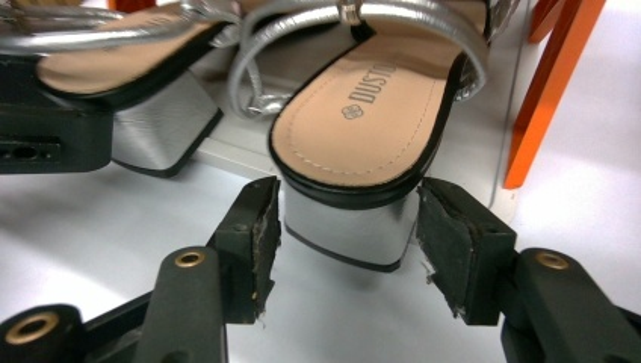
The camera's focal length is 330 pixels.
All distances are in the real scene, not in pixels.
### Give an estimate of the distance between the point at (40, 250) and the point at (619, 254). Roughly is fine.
26 cm

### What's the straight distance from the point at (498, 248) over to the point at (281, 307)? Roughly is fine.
9 cm

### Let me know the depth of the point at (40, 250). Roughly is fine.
16 cm

